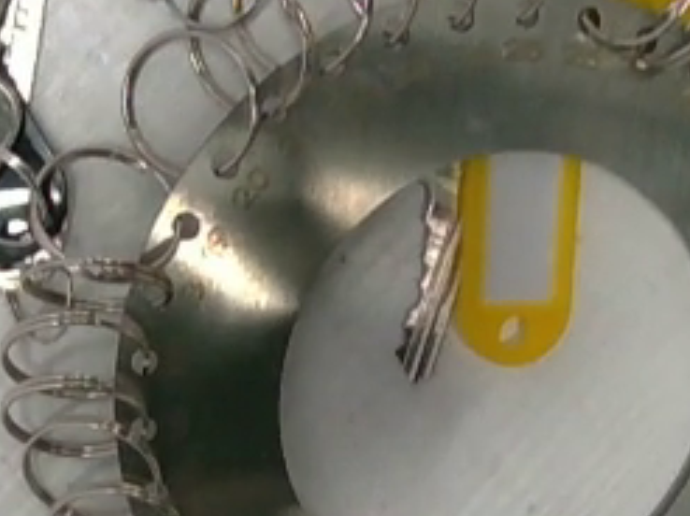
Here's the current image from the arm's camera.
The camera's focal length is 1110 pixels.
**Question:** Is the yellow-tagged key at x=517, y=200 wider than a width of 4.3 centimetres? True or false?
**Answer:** False.

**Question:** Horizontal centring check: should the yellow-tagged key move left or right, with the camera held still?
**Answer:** Left.

